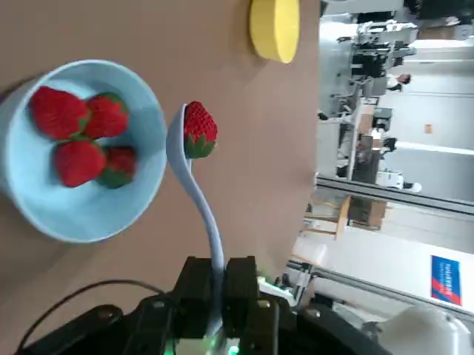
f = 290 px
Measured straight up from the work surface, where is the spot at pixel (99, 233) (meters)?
0.047 m.

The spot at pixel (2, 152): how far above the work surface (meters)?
0.035 m.

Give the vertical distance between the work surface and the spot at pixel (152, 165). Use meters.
0.042 m.

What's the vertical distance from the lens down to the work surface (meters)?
0.212 m.

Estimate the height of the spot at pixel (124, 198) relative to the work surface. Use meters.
0.034 m.

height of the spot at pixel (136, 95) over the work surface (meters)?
0.039 m.

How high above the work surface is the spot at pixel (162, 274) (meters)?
0.000 m.

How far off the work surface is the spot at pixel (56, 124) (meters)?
0.029 m.

